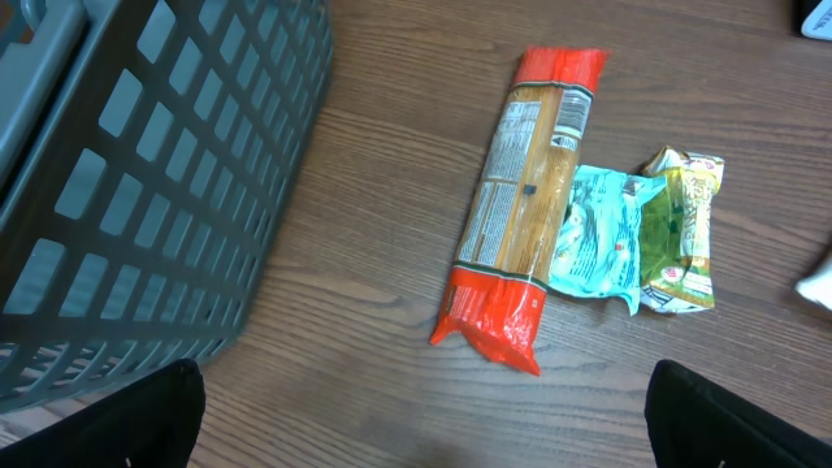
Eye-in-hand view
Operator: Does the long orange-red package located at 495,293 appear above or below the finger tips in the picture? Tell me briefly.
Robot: The long orange-red package located at 495,293 appears above the finger tips in the picture.
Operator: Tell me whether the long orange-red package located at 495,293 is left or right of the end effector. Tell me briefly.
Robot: Right, no doubt.
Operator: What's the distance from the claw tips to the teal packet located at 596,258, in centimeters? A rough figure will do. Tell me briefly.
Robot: Estimated at 28 cm.
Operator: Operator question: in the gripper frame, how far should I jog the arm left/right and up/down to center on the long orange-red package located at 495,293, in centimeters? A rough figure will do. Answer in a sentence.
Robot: It's 6 cm right and 11 cm down in the gripper's frame.
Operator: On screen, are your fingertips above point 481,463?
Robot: Yes.
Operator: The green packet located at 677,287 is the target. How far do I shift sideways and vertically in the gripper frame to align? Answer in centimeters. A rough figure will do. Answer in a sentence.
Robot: Aligning the claw with the green packet located at 677,287 in the gripper frame takes 19 cm right and 10 cm down.
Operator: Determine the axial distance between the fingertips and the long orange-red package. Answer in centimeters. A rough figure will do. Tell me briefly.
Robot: About 20 cm, forward only.
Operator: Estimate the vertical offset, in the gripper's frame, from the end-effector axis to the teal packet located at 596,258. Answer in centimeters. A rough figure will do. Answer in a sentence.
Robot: The up/down offset of the teal packet located at 596,258 from the tool axis, in the gripper's frame, is 9 cm down.
